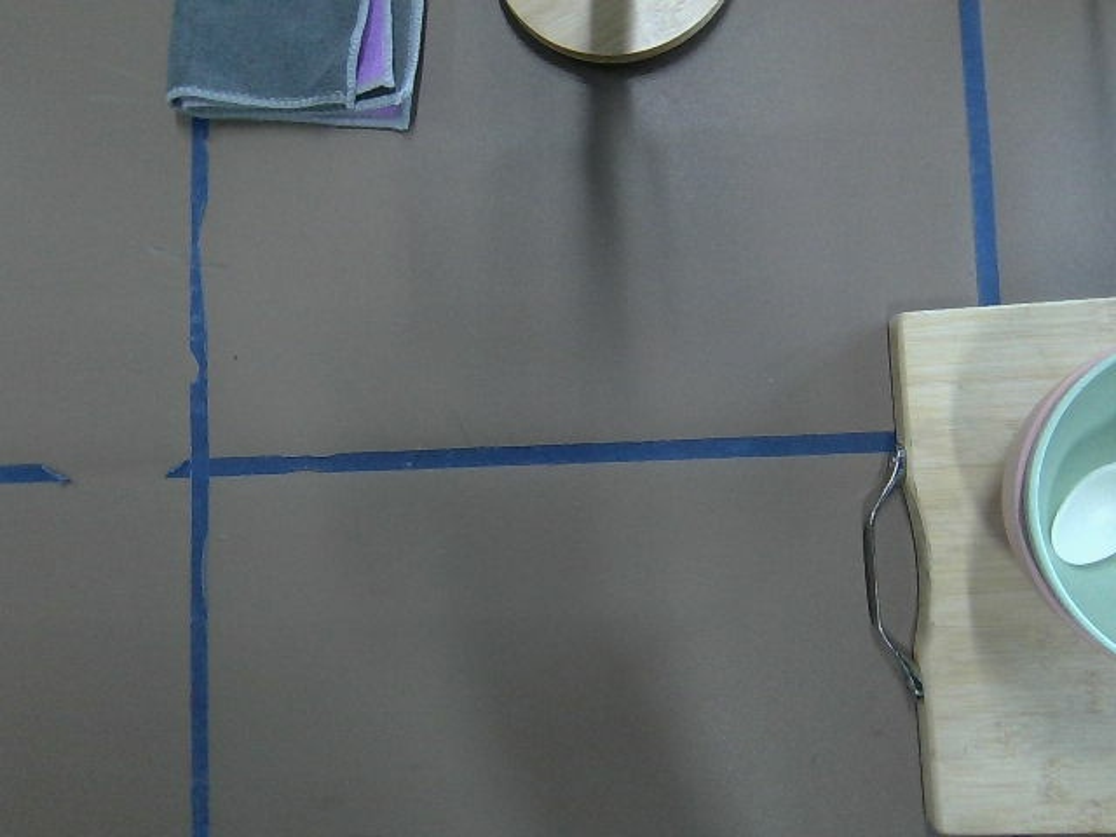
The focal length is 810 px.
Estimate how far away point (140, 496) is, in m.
0.429
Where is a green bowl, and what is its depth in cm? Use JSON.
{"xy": [1075, 443], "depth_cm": 33.9}
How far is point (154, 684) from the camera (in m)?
0.422
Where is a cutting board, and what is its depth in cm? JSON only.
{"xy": [1017, 714], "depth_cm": 36.2}
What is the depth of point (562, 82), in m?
0.417
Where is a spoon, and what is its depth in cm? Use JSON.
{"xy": [1083, 536], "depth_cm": 33.6}
